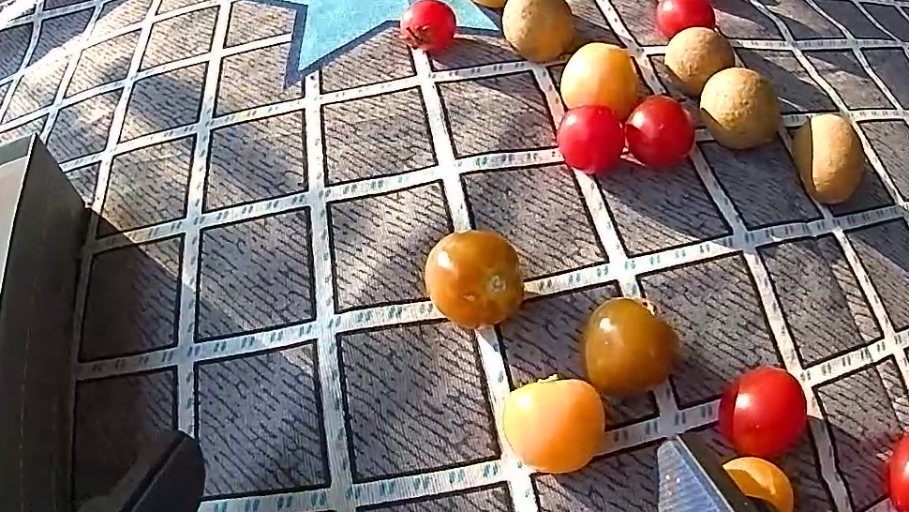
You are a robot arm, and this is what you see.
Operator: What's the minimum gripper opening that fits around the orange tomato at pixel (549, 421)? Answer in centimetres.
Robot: 2.2 centimetres
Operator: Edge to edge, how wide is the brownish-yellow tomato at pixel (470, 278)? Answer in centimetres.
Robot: 2.2 centimetres
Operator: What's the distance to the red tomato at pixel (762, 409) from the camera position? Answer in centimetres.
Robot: 10.9 centimetres
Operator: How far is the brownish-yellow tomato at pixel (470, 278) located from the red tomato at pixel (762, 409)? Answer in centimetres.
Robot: 7.3 centimetres
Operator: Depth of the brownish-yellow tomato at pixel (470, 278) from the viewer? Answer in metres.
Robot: 0.130 metres
